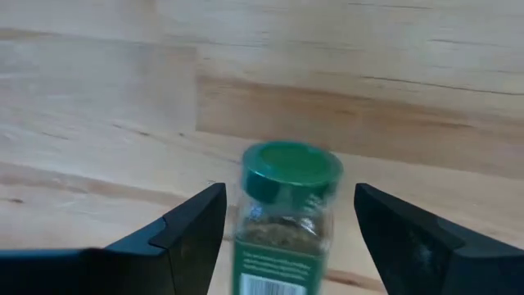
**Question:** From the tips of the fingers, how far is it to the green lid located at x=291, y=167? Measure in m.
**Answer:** My estimate: 0.012 m.

